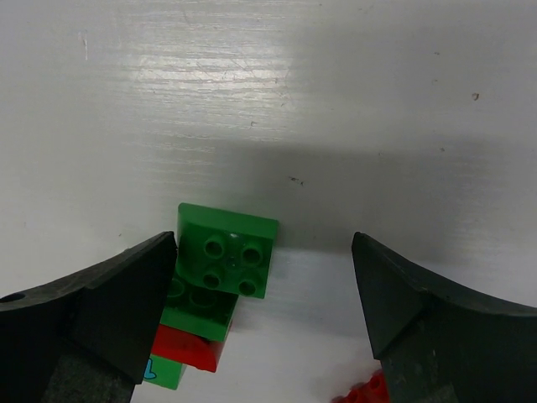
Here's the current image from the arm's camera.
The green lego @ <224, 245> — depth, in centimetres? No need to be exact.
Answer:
The camera is 14 cm from the green lego @ <224, 245>.
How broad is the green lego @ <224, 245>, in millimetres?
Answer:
I'd estimate 40 mm.
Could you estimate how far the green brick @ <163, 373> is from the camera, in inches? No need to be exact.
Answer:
The camera is 6 in from the green brick @ <163, 373>.
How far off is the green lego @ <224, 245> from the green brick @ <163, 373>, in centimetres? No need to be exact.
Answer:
They're about 7 cm apart.
